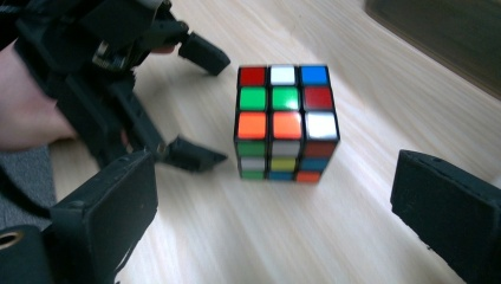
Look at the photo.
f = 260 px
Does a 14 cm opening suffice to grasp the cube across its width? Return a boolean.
true
